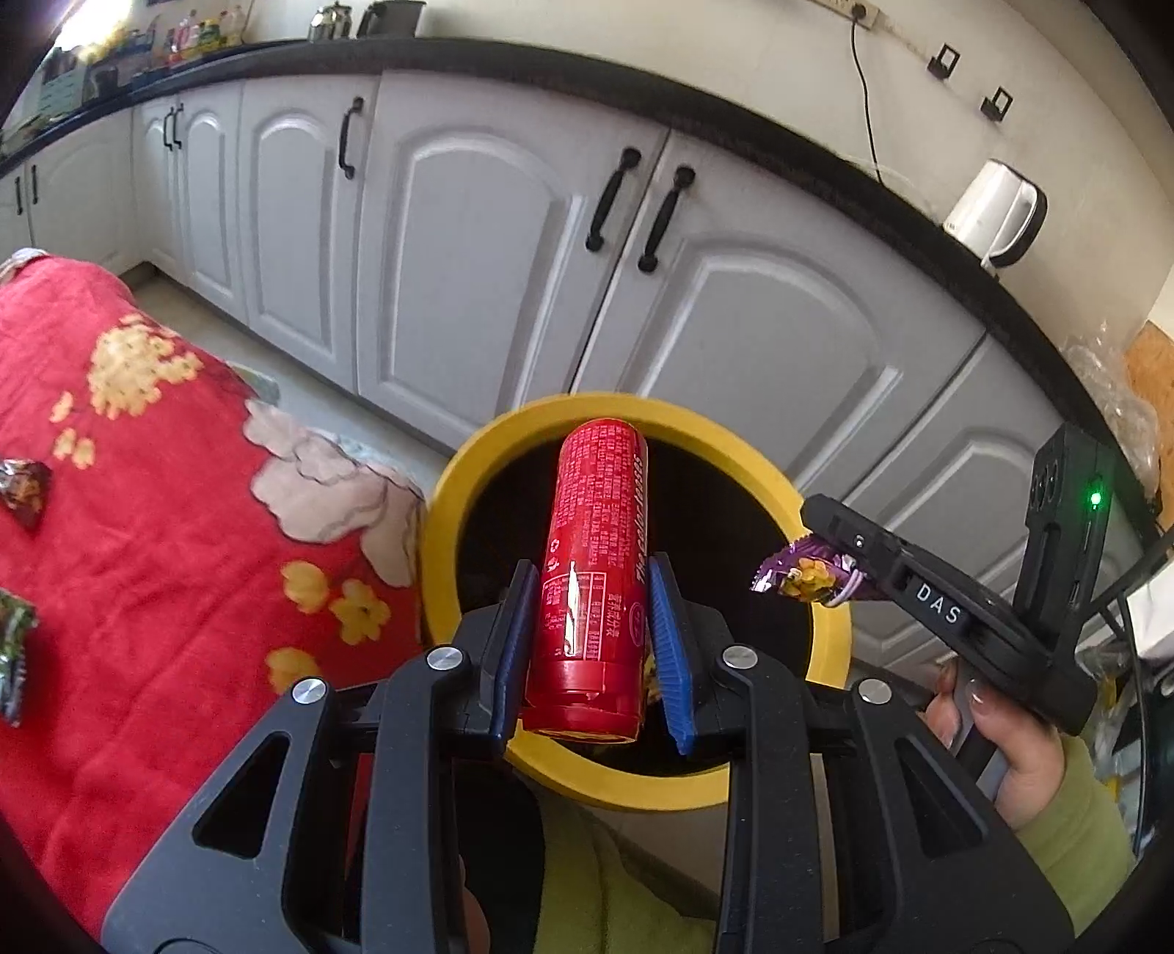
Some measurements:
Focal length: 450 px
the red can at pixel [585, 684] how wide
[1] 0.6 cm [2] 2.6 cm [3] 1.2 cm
[2]
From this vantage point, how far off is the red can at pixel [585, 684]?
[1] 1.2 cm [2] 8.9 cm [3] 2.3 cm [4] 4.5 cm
[2]
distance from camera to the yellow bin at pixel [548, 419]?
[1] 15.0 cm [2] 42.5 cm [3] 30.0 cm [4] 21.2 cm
[3]
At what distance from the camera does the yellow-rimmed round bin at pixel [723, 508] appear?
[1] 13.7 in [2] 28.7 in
[1]
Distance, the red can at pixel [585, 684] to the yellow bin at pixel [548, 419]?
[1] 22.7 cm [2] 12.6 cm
[1]
